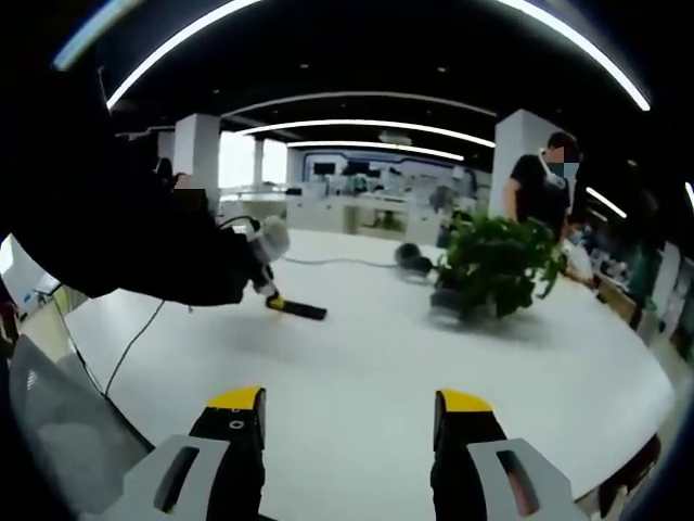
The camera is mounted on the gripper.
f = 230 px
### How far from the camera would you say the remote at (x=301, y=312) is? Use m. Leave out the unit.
0.497

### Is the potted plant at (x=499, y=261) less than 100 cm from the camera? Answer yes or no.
Yes.

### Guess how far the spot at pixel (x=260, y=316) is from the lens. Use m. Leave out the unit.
0.481

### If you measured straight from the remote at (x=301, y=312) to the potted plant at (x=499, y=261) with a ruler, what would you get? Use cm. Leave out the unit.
47.1

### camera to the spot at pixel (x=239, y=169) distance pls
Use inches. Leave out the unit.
161.0

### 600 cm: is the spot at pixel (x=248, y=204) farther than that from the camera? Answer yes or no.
No.

